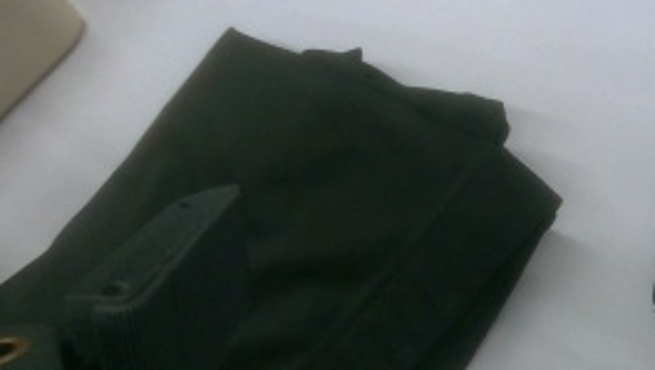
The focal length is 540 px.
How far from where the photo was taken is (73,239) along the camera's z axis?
0.25 meters

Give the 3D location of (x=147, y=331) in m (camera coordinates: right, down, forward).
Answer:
(-0.022, 0.018, 0.069)

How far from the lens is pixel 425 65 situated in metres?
0.24

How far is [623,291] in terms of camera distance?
0.16 m

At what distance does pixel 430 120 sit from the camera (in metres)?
0.18

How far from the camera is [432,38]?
248mm

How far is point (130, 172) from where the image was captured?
0.818ft

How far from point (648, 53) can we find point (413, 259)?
0.427ft

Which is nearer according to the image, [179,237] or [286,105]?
[179,237]

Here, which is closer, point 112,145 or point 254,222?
point 254,222

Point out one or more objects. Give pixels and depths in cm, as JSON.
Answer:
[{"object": "black cloth", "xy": [348, 204], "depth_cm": 17.9}]

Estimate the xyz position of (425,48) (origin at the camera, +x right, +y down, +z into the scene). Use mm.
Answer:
(46, -63, 246)

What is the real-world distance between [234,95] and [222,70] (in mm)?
20

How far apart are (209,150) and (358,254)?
92 millimetres

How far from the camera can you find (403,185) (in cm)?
17.1

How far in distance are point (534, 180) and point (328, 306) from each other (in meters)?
0.07

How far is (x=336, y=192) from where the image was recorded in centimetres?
18.5

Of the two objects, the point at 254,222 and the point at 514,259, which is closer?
the point at 514,259
